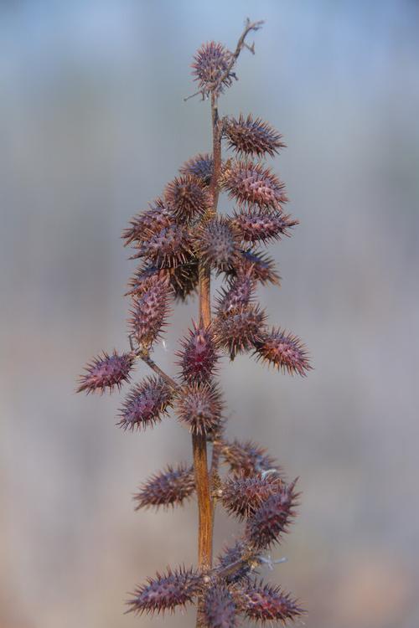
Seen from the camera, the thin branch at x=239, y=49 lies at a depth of 14.6 inches.
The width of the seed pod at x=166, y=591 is 0.5 inches.
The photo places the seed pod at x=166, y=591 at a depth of 14.1 inches.
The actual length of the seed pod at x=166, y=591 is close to 1.0 inches.
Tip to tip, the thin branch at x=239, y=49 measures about 1.1 inches.
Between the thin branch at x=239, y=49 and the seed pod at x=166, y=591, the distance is 7.3 inches.
